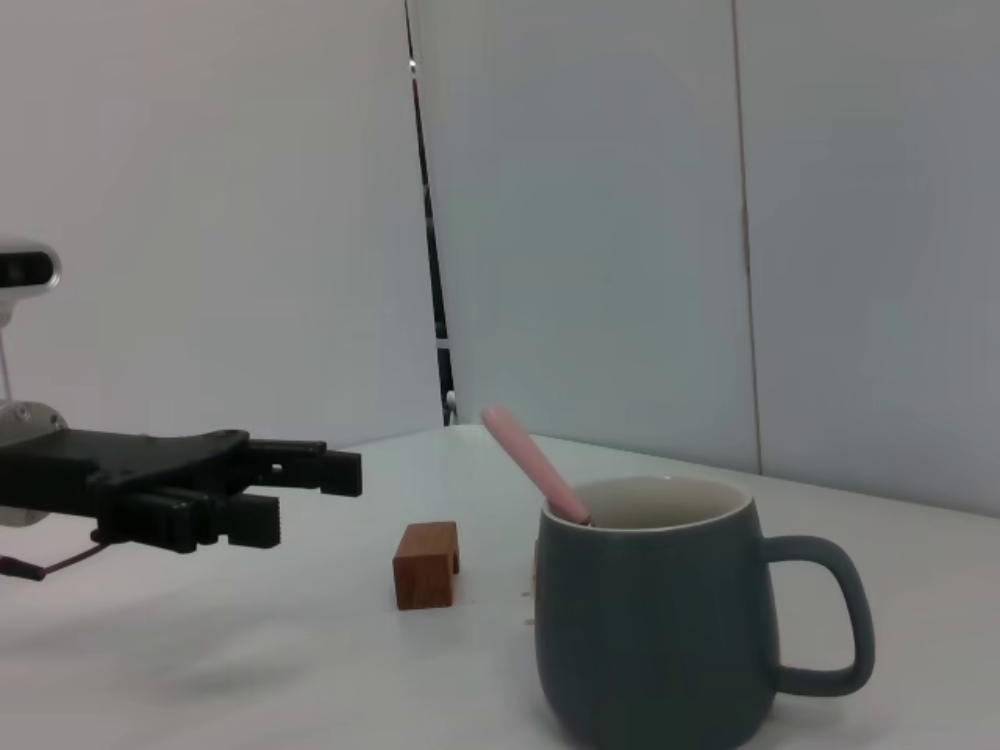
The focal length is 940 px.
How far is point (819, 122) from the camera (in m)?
0.637
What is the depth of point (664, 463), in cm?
79.8
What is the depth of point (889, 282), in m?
0.619
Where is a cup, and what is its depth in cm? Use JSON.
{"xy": [658, 617], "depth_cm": 32.8}
